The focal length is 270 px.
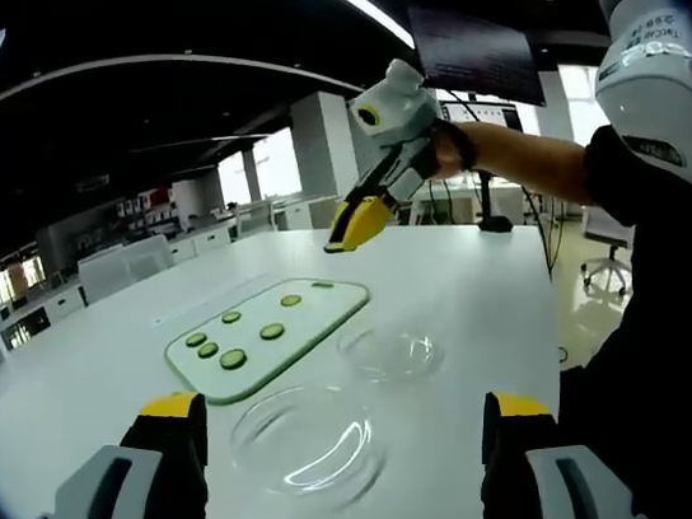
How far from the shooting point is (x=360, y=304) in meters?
0.383

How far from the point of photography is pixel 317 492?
125 millimetres

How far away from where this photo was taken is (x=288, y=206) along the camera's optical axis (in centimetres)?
337.5

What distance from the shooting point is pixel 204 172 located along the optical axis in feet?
18.311

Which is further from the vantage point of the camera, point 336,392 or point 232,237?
point 232,237

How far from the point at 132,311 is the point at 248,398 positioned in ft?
1.768

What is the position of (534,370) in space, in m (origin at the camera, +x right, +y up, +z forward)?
(0.170, -0.099, 0.183)

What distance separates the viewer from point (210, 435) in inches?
6.94

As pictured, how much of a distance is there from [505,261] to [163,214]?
21.034 ft

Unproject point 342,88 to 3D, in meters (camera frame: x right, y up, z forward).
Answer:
(-0.050, 3.093, 4.168)

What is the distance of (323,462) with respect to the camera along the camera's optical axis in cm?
15.0

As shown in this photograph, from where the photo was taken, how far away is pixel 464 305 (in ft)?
1.063

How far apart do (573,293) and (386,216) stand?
2245mm

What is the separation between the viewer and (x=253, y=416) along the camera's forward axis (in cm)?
20.1

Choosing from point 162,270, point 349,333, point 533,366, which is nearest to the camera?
point 533,366

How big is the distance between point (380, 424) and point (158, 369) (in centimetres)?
29.9

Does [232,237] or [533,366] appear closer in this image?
[533,366]

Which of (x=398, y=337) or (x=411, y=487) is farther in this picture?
(x=398, y=337)

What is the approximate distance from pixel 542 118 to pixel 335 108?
3641 mm

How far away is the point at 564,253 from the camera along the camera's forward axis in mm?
2291

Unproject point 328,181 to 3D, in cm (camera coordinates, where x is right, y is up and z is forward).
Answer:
(-29.2, 133.9, 447.9)

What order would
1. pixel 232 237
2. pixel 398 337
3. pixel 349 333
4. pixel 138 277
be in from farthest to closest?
pixel 232 237, pixel 138 277, pixel 349 333, pixel 398 337

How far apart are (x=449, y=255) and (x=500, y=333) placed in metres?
0.287
